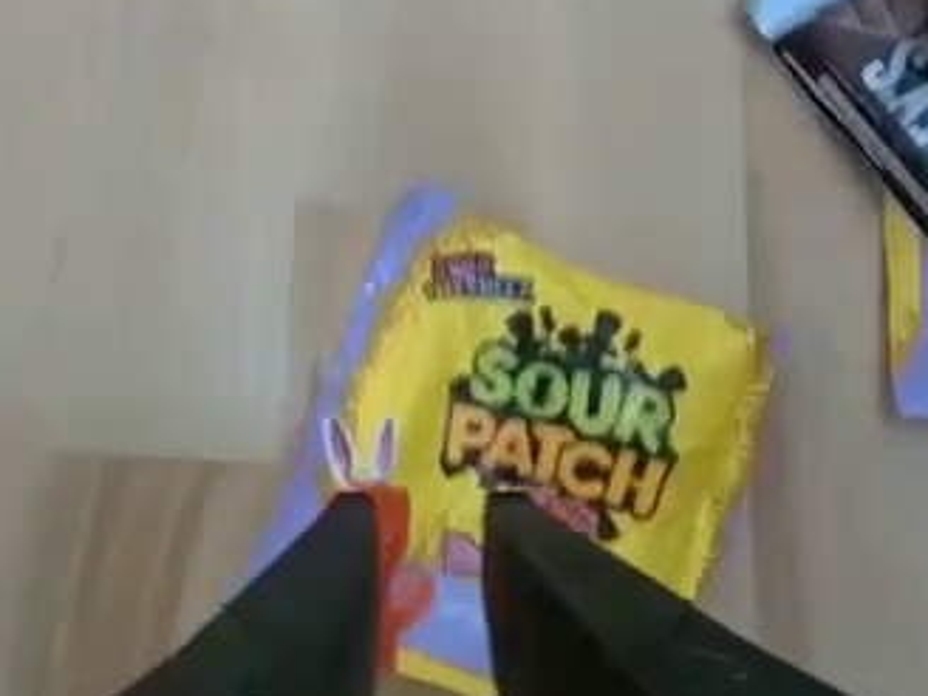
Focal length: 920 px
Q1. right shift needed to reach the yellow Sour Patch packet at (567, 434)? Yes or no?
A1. yes

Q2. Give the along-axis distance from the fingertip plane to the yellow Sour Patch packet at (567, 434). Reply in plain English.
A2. The gripper's remaining advance to be level with the yellow Sour Patch packet at (567, 434) is 1.9 in.

